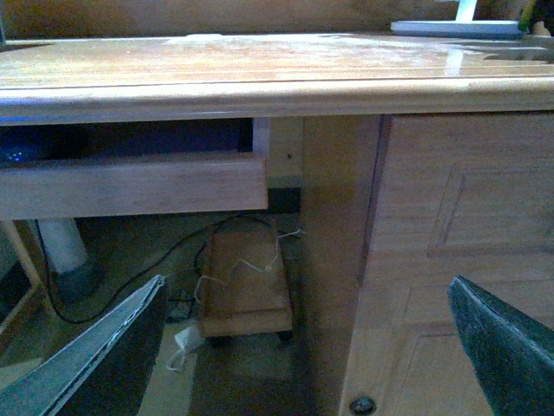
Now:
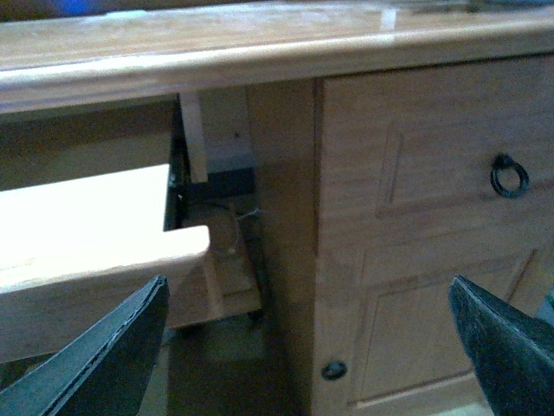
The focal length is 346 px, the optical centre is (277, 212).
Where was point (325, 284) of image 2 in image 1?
[366, 316]
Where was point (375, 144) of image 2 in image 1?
[435, 183]
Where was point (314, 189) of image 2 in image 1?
[368, 220]
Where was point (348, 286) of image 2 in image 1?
[389, 321]
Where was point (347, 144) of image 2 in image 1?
[407, 180]
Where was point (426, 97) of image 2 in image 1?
[494, 143]
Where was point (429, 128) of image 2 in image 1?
[494, 173]
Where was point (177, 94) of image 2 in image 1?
[252, 118]
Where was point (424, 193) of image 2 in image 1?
[480, 238]
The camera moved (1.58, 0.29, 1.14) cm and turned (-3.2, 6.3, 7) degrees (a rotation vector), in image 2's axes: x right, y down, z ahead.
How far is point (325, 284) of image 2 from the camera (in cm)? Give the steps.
Same point in image 1: (366, 316)
Lens distortion: small
Corrected for the turn = (366, 316) rotated by (3.2, -6.3, -7) degrees = (336, 284)
Shift in x = 336 - 325 = 11 px
Pixels from centre = 336 - 277 = 59 px
Depth = (focal length * move right - pixels from centre * move ahead) / shift = (346 * 1.58 - 59 * 1.14) / 11 = (546.68 - 67.26) / 11 = 479.42 / 11 = 43.6 cm
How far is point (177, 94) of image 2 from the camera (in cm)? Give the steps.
Same point in image 1: (252, 118)
Lens distortion: small
Corrected for the turn = (252, 118) rotated by (3.2, -6.3, -7) degrees = (200, 101)
Shift in x = 200 - 177 = 23 px
Pixels from centre = 200 - 277 = -77 px
Depth = (focal length * move right - pixels from centre * move ahead) / shift = (346 * 1.58 - (-77) * 1.14) / 23 = (546.68 - (-87.78)) / 23 = 634.46 / 23 = 27.6 cm
